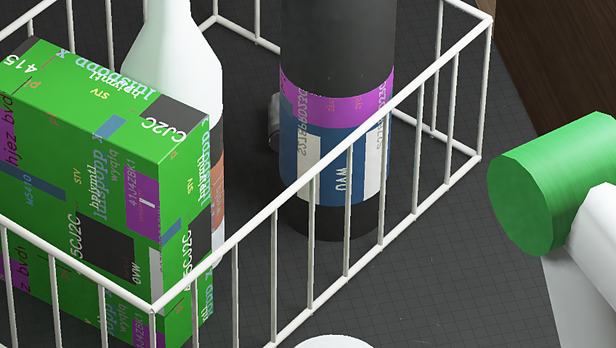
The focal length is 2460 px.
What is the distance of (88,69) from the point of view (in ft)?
5.91

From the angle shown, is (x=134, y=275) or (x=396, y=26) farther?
(x=396, y=26)

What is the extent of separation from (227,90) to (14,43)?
0.20 meters

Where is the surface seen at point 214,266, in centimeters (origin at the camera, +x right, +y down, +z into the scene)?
(-7.4, 7.3, 194.7)

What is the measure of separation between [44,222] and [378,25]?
0.29 m

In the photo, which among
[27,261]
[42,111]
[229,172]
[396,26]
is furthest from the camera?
[396,26]

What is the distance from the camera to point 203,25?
215.1 cm

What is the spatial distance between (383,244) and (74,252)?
0.26 m

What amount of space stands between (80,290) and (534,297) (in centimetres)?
35.4

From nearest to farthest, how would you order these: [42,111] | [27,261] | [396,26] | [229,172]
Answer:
[42,111], [27,261], [229,172], [396,26]

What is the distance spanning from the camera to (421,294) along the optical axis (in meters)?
1.93

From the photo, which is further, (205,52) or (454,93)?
(454,93)

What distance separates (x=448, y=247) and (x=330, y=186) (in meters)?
0.11

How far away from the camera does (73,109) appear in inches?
69.65

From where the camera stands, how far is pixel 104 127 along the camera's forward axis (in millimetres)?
1756

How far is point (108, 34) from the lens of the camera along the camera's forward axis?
203.7 centimetres

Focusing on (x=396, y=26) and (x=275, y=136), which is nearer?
(x=275, y=136)

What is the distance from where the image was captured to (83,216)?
1.82 m

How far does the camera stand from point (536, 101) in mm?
2695

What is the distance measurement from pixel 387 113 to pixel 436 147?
7.86 inches

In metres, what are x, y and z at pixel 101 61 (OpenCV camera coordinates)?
(-0.179, -0.097, 2.126)

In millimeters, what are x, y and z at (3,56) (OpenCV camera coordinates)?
(-263, -102, 2130)

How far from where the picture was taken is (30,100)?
5.826 ft
